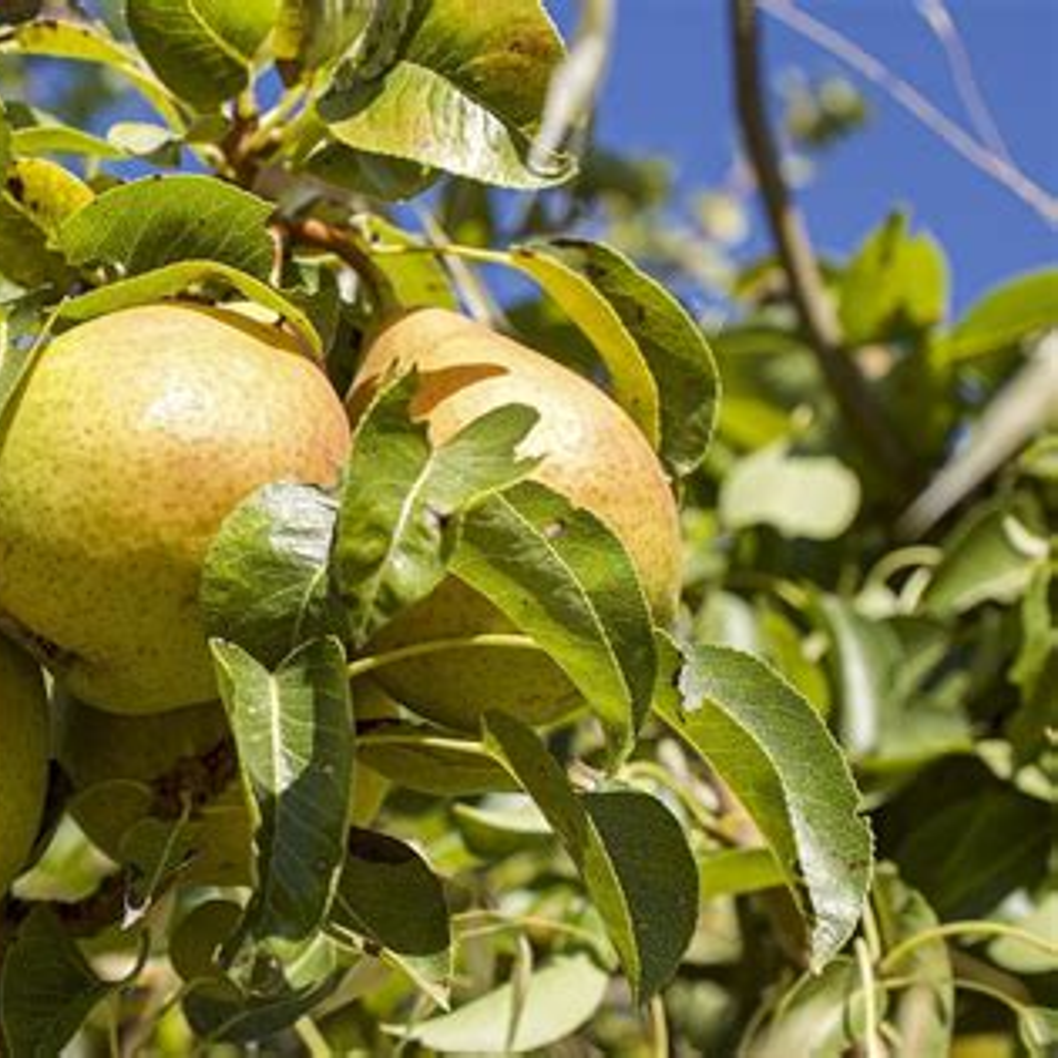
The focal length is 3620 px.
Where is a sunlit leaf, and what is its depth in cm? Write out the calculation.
Pixel: (780, 780)
Edge pixels: (703, 646), (858, 921)
Size in pixels = √((858 − 703)² + (921 − 646)²) = 316 px
Physical size ≈ 6.3 cm
Distance = focal length × physical size / size in pixels = 3620 × 6.3 / 316 = 72.2 cm
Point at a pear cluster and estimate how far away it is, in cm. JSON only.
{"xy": [85, 626], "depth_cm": 70.7}
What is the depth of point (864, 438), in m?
1.225
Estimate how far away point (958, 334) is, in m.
1.236
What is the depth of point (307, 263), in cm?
81.4
